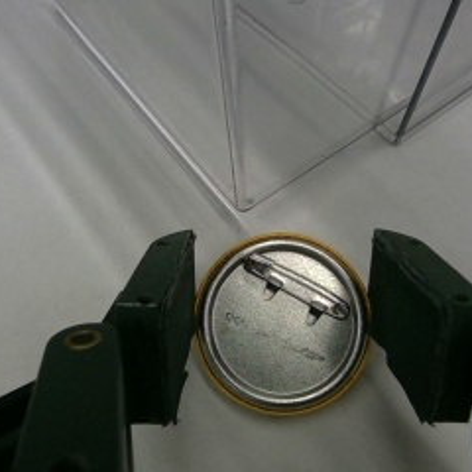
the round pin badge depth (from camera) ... 9 centimeters
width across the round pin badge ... 4 centimeters
